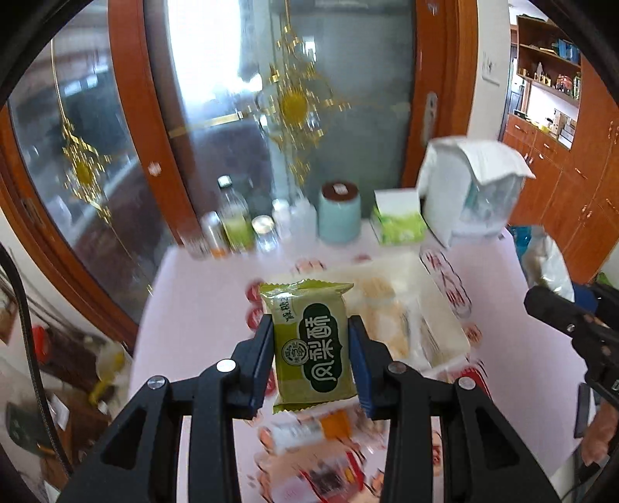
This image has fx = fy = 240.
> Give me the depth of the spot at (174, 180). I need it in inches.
approximately 19.7 inches
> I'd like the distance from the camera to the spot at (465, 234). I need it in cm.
approximately 51.4 centimeters
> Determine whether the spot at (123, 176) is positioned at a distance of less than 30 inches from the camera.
no
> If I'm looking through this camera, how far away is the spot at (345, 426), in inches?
approximately 12.2 inches
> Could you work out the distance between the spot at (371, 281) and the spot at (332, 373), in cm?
approximately 40.1 centimeters
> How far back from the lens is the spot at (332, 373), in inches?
approximately 4.2 inches
